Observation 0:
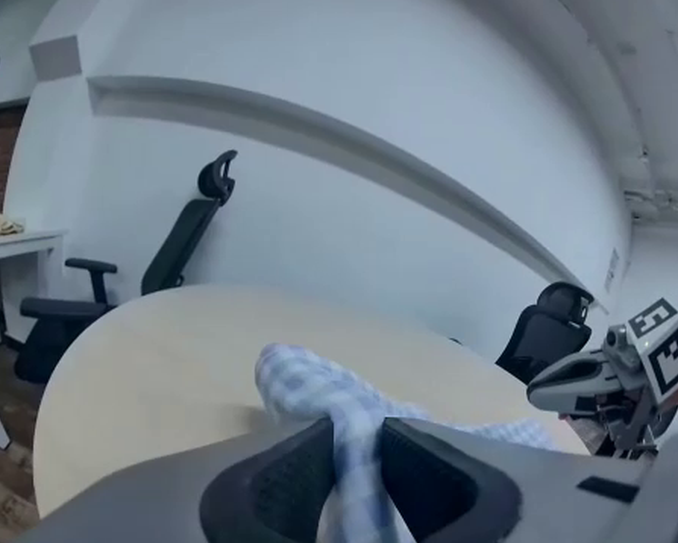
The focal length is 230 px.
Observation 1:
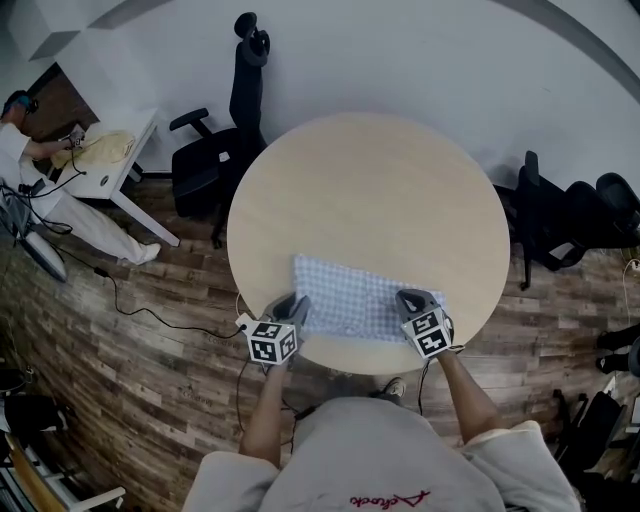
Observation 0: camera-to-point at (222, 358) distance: 298mm
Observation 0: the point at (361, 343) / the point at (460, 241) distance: 1178mm
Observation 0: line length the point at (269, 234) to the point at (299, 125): 564mm
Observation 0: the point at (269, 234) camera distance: 1107mm
